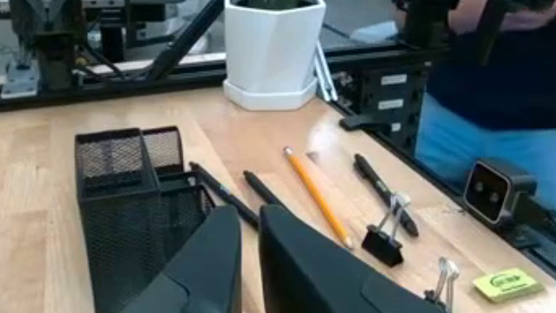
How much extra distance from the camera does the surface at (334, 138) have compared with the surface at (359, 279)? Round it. 56 cm
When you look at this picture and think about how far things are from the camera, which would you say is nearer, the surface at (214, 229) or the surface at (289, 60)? the surface at (214, 229)
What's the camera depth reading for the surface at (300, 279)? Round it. 8 cm
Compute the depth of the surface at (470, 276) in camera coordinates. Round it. 42 cm
